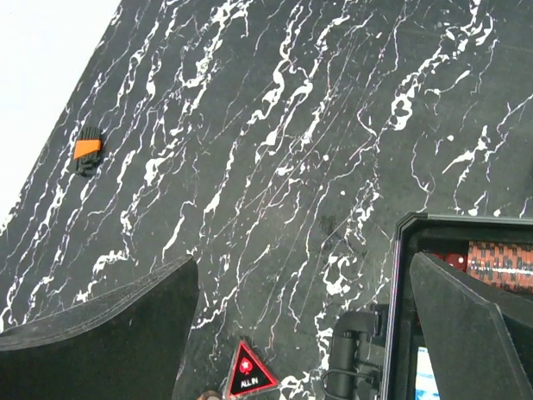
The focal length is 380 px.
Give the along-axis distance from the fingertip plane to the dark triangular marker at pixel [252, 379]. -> Something like 0.035 metres.
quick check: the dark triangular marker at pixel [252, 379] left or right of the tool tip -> Confirmed: left.
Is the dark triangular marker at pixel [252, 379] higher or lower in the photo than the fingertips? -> In the photo, the dark triangular marker at pixel [252, 379] appears lower than the fingertips.
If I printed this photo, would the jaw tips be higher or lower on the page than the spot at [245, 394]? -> In the photo, the jaw tips appear higher than the spot at [245, 394].
